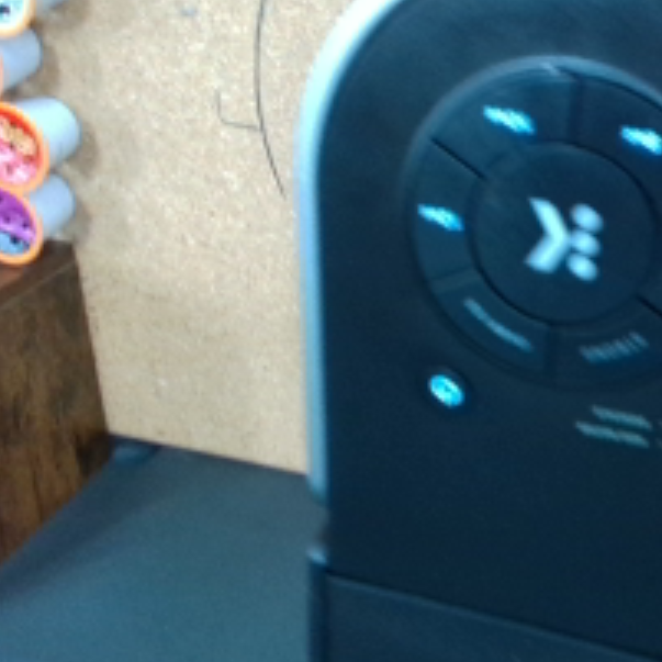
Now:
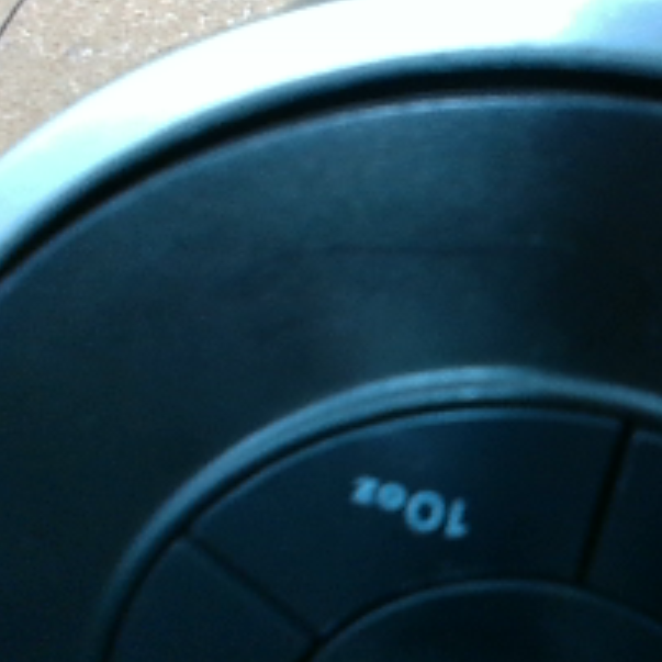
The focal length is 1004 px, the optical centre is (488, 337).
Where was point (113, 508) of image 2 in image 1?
[410, 136]
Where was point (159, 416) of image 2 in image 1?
[423, 97]
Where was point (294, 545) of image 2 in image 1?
[474, 142]
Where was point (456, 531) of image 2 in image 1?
[525, 127]
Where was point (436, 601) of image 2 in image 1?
[526, 160]
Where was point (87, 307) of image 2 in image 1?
[397, 58]
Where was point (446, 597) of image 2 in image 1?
[530, 159]
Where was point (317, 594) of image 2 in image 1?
[484, 162]
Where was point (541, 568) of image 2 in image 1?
[562, 142]
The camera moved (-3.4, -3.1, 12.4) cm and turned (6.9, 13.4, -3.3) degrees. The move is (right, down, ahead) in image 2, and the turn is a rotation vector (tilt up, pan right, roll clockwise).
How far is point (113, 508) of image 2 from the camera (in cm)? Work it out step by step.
Same point in image 1: (410, 136)
Lens distortion: small
Corrected for the turn = (410, 136) rotated by (-6.9, -13.4, 3.3) degrees = (177, 242)
Disparity in y = 242 − 508 = -266 px
Pixels from centre = 242 − 337 = -95 px
Depth = (focal length × move down − pixels from centre × move ahead) / disparity = (1004 × (-3.1) − (-95) × 12.4) / (-266) = (-3112.4 − (-1178)) / (-266) = -1934.4 / (-266) = 7.3 cm
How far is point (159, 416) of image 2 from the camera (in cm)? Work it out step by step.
Same point in image 1: (423, 97)
Lens distortion: small
Corrected for the turn = (423, 97) rotated by (-6.9, -13.4, 3.3) degrees = (194, 205)
Disparity in y = 205 − 416 = -211 px
Pixels from centre = 205 − 337 = -132 px
Depth = (focal length × move down − pixels from centre × move ahead) / disparity = (1004 × (-3.1) − (-132) × 12.4) / (-211) = (-3112.4 − (-1636.8)) / (-211) = -1475.6 / (-211) = 7.0 cm
